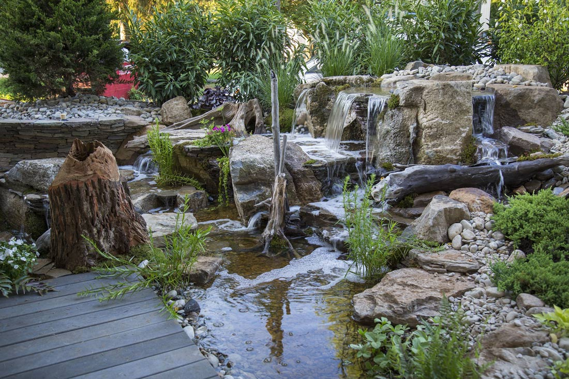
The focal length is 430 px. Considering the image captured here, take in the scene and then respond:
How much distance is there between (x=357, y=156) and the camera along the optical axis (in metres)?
6.93

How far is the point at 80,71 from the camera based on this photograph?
31.1 ft

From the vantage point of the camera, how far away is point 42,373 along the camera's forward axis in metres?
2.49

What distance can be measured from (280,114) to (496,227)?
18.6ft

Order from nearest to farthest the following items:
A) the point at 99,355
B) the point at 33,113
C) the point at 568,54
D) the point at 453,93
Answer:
the point at 99,355
the point at 453,93
the point at 568,54
the point at 33,113

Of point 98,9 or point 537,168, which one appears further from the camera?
point 98,9

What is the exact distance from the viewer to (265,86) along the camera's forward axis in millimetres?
9422

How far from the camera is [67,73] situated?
9438 millimetres

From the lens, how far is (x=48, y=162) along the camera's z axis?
245 inches

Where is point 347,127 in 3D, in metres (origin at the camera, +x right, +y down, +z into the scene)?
(1.09, -1.08, 7.48)

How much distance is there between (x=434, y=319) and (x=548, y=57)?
6.79m

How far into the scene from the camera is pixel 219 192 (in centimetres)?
723

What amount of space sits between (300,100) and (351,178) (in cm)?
263

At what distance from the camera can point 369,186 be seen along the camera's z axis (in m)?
4.21

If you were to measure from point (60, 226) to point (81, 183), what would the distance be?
18.1 inches

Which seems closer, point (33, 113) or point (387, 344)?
point (387, 344)

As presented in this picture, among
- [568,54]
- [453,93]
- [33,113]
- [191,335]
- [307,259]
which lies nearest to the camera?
[191,335]

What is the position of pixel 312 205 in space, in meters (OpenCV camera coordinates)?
(0.40, 0.22, 6.16)

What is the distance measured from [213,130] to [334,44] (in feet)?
14.5

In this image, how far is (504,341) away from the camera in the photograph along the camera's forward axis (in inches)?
107

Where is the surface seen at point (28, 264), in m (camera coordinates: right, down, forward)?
(-2.11, 0.62, 3.54)

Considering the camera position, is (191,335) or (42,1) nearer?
(191,335)

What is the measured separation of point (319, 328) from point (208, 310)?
995 mm
